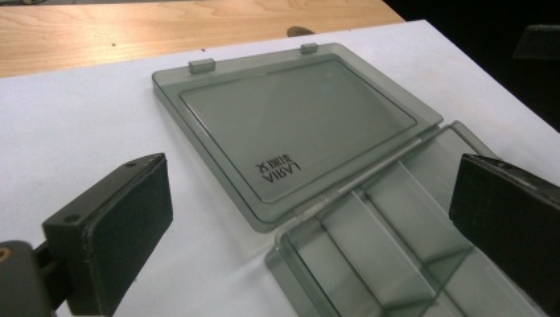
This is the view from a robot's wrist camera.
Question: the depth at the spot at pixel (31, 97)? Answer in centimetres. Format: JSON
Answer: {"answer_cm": 16.9}

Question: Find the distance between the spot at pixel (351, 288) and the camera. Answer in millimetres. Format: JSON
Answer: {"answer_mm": 168}

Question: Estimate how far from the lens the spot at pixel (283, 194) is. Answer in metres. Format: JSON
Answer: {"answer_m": 0.187}

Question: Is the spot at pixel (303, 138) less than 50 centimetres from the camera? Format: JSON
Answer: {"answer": true}

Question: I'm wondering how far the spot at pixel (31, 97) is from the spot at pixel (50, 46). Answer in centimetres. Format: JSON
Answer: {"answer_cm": 7.6}

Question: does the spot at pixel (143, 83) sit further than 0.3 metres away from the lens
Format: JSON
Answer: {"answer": false}

